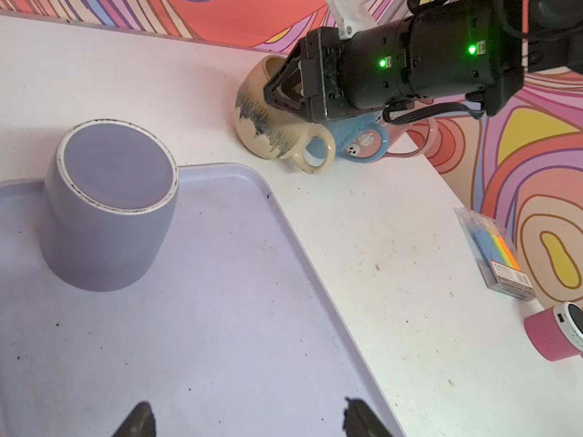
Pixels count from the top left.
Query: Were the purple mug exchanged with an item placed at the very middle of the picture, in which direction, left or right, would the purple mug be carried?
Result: right
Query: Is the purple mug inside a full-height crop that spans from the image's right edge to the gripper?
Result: no
